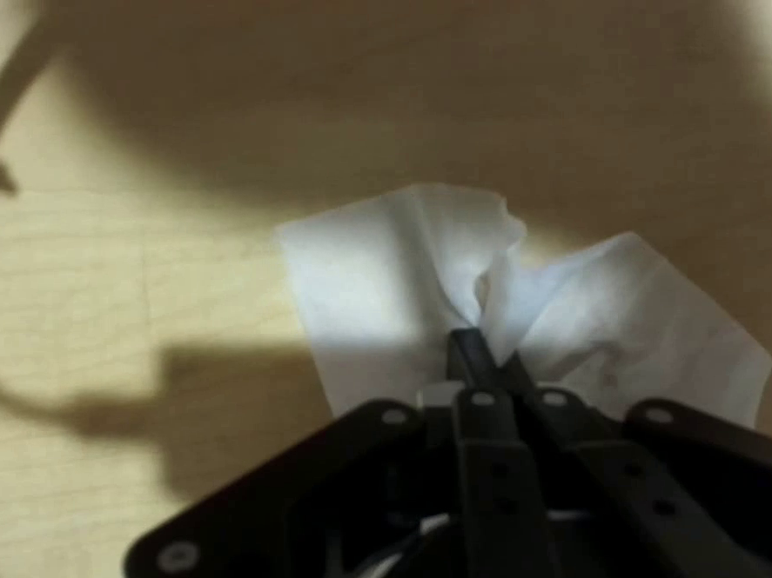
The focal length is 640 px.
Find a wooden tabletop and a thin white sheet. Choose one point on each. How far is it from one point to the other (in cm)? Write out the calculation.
Wooden tabletop: at (71, 287), depth ~ 18.2 cm
Thin white sheet: at (368, 278), depth ~ 17.6 cm
Gap in the image plane ~ 8.4 cm
Depth gap = 18.2 - 17.6 = 0.6 cm
Distance = sqrt(gap in the image plane**2 + depth gap**2) = sqrt(8.4**2 + 0.6**2) = 8.4 cm
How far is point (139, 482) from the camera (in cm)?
18.5
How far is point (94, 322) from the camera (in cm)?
18.2
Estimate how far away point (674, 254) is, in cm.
17.0
